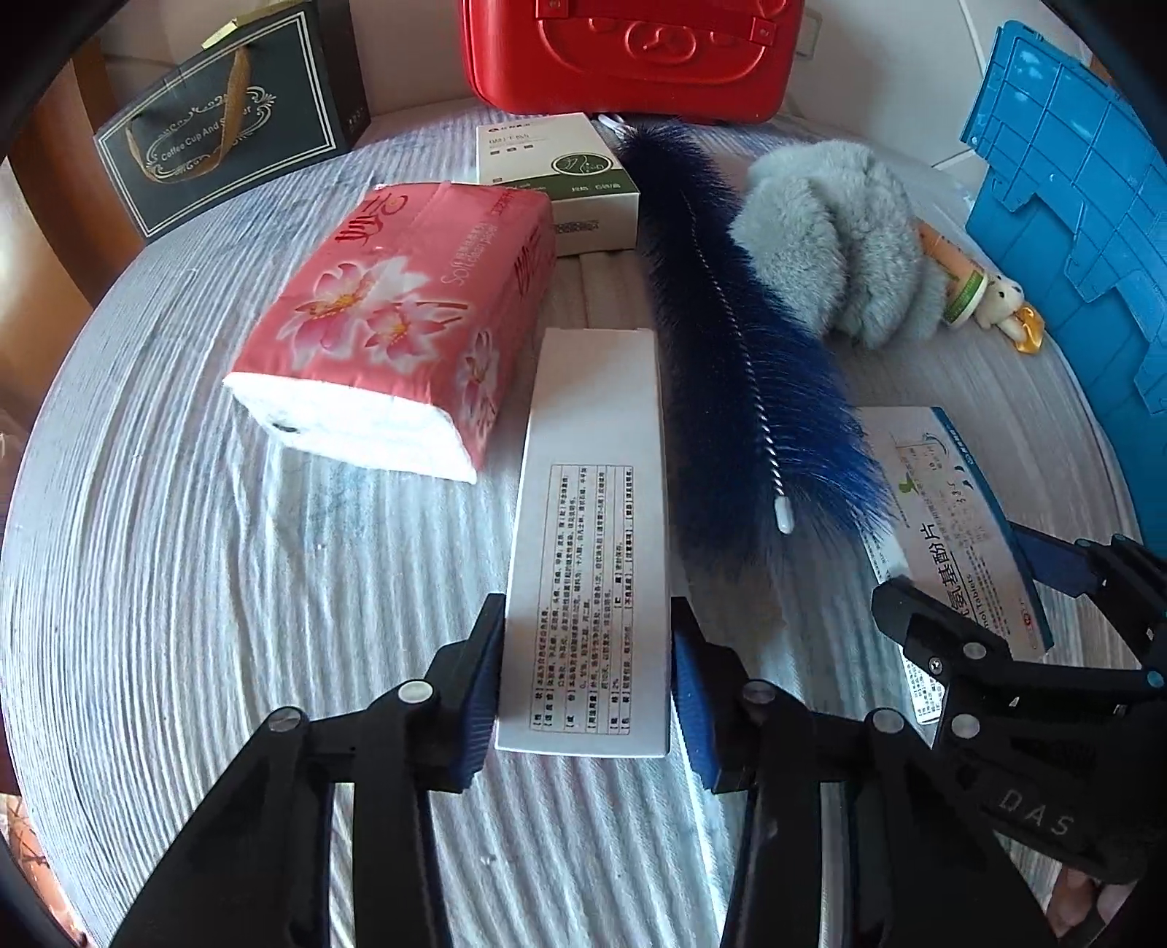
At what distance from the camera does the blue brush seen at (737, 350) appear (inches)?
The depth is 6.2 in.

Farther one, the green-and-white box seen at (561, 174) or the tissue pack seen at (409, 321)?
The green-and-white box is farther.

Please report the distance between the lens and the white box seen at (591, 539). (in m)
The camera is 0.114 m from the white box seen at (591, 539).

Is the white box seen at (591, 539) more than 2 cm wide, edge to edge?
Yes.

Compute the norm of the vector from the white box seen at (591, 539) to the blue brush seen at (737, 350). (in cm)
About 9.8 cm apart.

